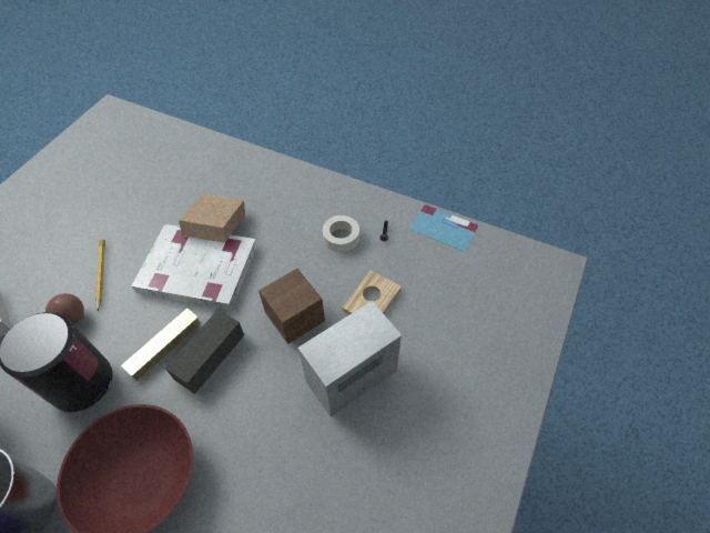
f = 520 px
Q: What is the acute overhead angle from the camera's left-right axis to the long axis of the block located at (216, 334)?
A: 58 deg
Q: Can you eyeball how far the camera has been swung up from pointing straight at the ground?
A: 35 deg
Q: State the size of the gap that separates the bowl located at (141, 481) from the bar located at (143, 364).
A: 5.1 centimeters
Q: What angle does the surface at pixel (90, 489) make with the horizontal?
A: 40 deg
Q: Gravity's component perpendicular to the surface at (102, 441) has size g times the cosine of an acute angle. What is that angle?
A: 50 deg
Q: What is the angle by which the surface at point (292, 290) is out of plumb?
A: 90 deg
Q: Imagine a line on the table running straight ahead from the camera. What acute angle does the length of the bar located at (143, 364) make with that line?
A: 40 deg
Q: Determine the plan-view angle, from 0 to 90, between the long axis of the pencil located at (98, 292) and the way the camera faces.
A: 12 deg
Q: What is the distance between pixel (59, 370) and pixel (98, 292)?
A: 17.7 centimeters
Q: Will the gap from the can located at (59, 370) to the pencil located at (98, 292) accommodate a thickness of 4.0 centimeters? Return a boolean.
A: true
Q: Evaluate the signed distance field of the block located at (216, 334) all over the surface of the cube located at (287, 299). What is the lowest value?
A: 3.7 centimeters
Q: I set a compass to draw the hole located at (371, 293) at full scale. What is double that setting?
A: 2.4 centimeters
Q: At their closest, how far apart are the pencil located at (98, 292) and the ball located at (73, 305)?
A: 1.5 centimeters
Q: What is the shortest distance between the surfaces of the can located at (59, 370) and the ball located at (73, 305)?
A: 3.8 centimeters
